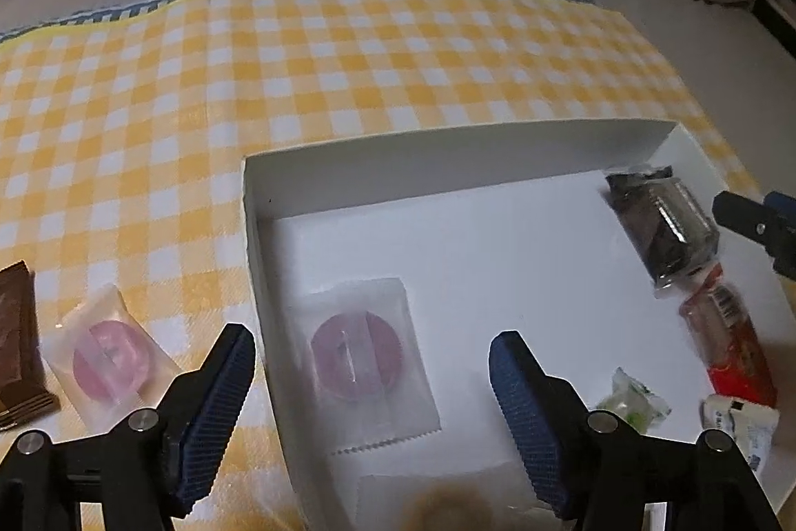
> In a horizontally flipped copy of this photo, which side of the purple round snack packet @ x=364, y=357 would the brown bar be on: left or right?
right
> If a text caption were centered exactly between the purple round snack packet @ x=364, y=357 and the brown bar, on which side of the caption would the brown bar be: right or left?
left
